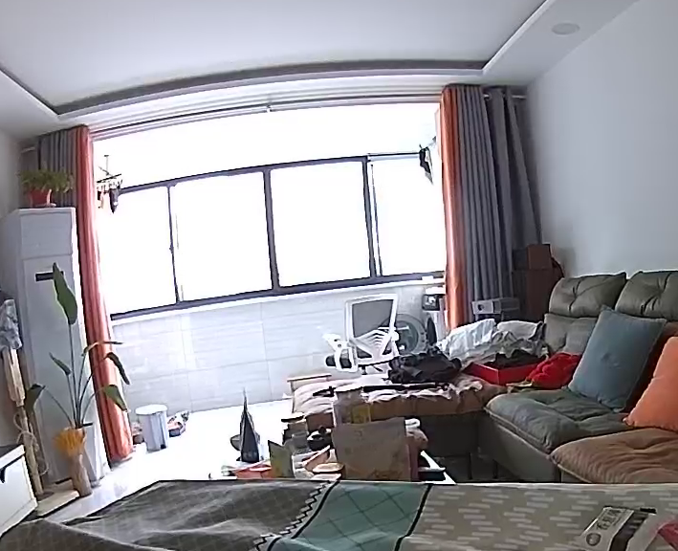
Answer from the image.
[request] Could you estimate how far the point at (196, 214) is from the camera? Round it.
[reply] Somewhere near 502 cm.
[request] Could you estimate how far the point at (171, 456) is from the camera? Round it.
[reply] Somewhere near 354 cm.
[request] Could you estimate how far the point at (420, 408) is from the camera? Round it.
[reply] Somewhere near 228 cm.
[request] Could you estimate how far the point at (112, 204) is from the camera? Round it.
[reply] Somewhere near 478 cm.
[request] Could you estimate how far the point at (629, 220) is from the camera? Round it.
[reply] Somewhere near 263 cm.
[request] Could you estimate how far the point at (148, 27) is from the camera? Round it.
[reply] Somewhere near 270 cm.
